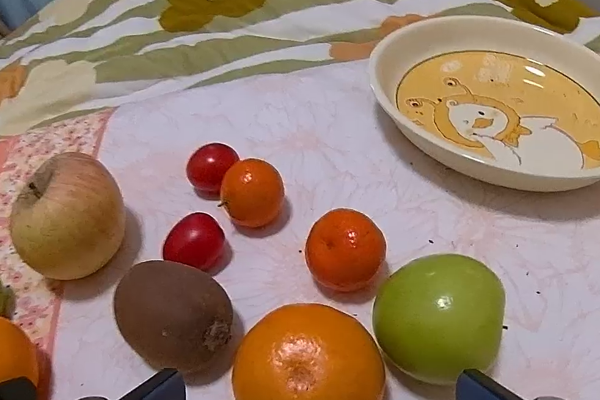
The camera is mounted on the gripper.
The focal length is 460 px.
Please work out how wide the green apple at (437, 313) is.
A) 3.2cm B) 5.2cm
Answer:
B)
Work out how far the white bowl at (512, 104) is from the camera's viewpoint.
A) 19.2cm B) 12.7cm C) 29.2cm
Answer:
C)
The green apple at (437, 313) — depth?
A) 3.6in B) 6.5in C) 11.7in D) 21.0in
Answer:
B)
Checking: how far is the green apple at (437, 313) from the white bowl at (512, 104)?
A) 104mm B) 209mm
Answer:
B)
